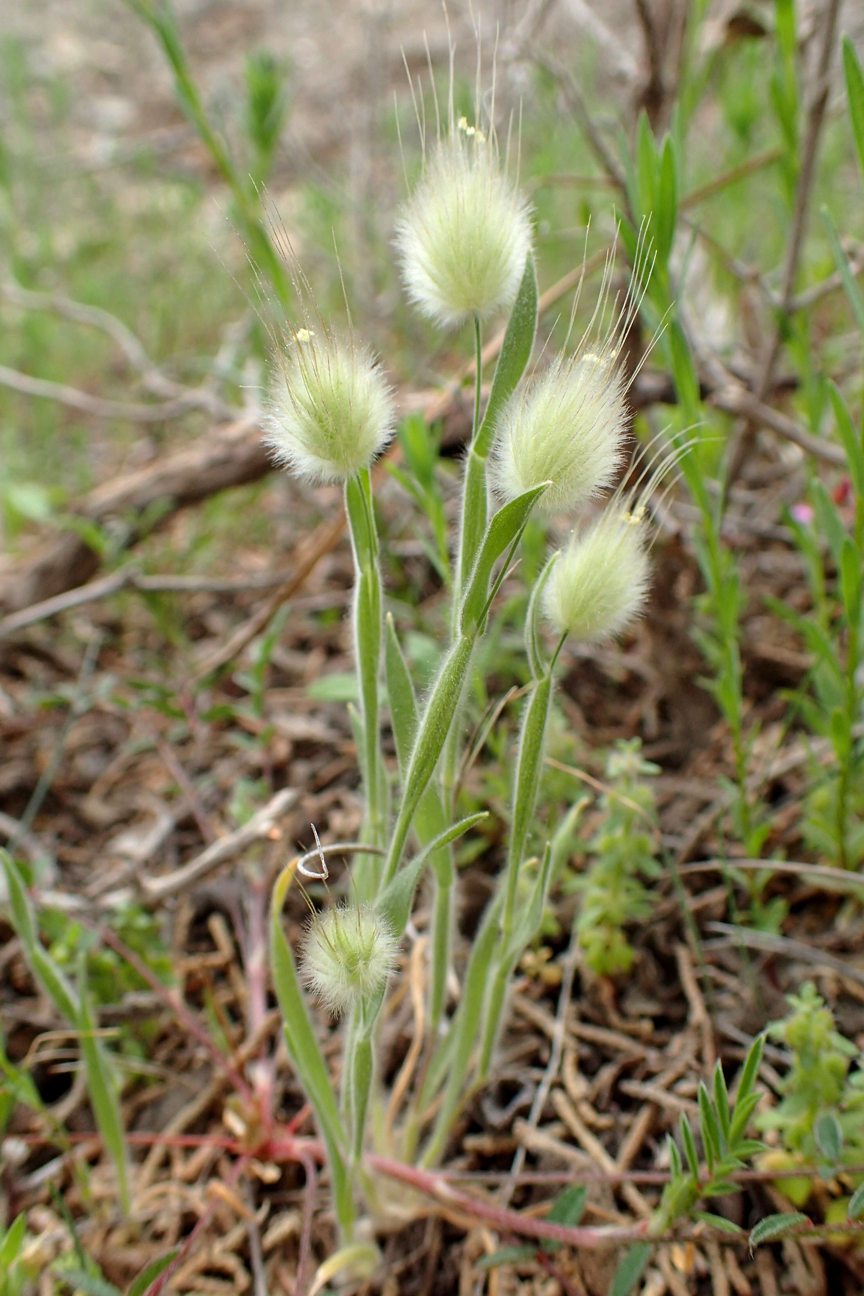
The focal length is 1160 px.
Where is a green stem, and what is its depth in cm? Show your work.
Position in the image: (368, 644)
Opposite edges: (360, 473), (376, 874)
Size in pixels = sqrt((376 - 360)**2 + (874 - 473)**2) = 401 px
Actual size ~ 5.6 cm
Distance = focal length * actual size / size in pixels = 1160 * 5.6 / 401 = 16.2 cm
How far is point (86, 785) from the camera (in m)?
0.302
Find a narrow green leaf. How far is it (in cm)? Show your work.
Position in the image: (465, 1028)
Opposite edges: (434, 1163), (499, 888)
Size in pixels = sqrt((499 - 434)**2 + (1163 - 888)**2) = 283 px
Actual size ~ 4.4 cm
Distance = focal length * actual size / size in pixels = 1160 * 4.4 / 283 = 18.0 cm
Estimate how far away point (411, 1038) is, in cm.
23.1
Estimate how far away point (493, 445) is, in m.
0.152
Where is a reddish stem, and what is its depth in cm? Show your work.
Position in the image: (504, 1216)
Opposite edges: (367, 1161), (644, 1237)
Size in pixels = sqrt((644 - 367)**2 + (1237 - 1161)**2) = 287 px
Actual size ~ 4.3 cm
Distance = focal length * actual size / size in pixels = 1160 * 4.3 / 287 = 17.4 cm
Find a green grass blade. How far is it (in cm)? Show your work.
Position in the image: (104, 1095)
Opposite edges: (83, 976), (127, 1212)
Size in pixels = sqrt((127 - 83)**2 + (1212 - 976)**2) = 240 px
Actual size ~ 4.0 cm
Distance = focal length * actual size / size in pixels = 1160 * 4.0 / 240 = 19.3 cm
